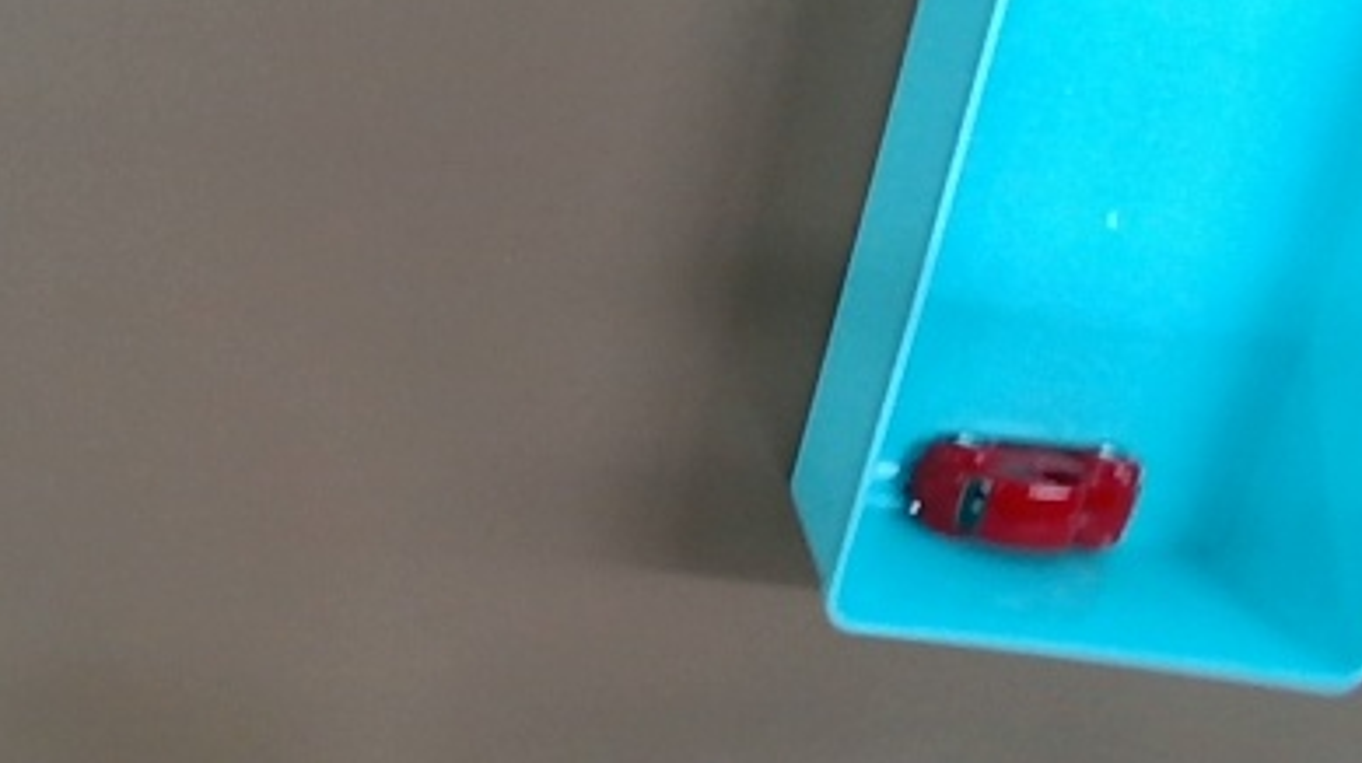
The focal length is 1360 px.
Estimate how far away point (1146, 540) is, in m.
0.61
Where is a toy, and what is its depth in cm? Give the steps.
Location: (1020, 491)
Opposite edges: (904, 488), (1131, 505)
Apparent size = sqrt((1131 - 904)^2 + (505 - 488)^2) = 228 px
Actual size: about 9.7 cm
Distance = focal length * actual size / apparent size = 1360 * 9.7 / 228 = 57.9 cm
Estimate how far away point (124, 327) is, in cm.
56.9
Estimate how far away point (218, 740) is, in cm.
64.3
